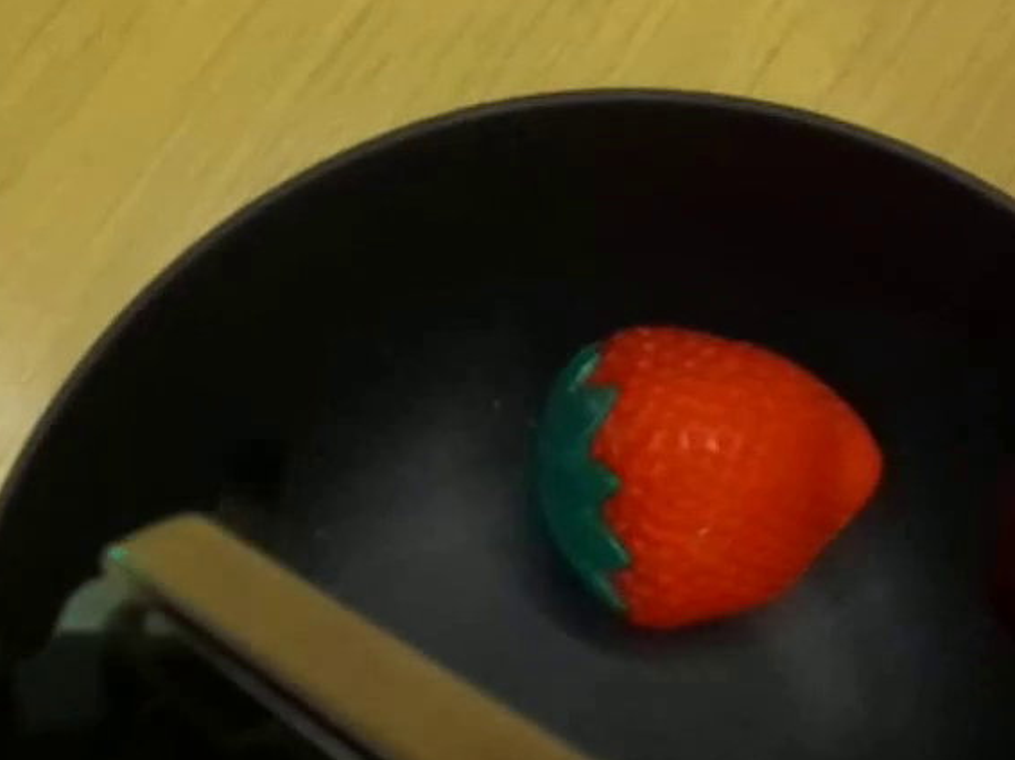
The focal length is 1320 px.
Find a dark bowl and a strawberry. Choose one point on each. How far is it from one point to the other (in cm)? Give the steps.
Dark bowl: at (680, 189), depth ≈ 18.5 cm
Strawberry: at (727, 475), depth ≈ 19.0 cm
Difference in the image plane ≈ 4.2 cm
Depth difference = 19.0 - 18.5 = 0.5 cm
Total distance = √(difference in the image plane² + depth difference²) = √(4.2² + 0.5²) = 4.2 cm
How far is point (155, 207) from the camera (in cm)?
23.8
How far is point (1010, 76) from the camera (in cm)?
24.0
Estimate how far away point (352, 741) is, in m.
0.09
